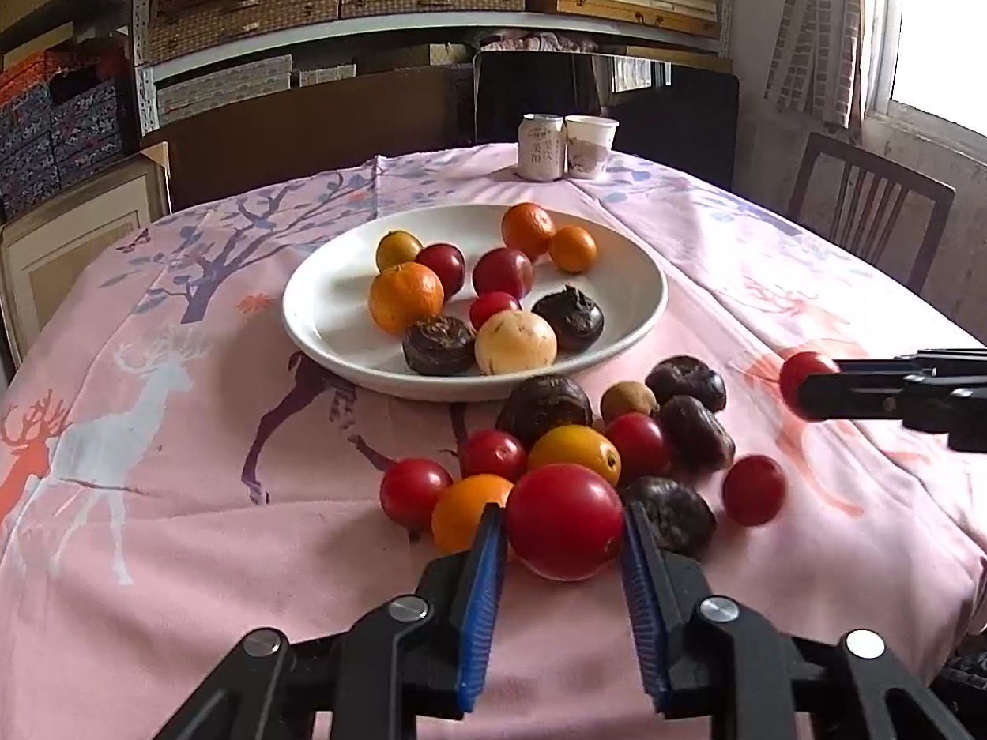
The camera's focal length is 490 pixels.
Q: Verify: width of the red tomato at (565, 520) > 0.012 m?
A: yes
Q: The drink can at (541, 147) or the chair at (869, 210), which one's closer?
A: drink can
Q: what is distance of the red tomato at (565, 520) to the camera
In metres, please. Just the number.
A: 0.108
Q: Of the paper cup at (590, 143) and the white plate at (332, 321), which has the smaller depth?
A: white plate
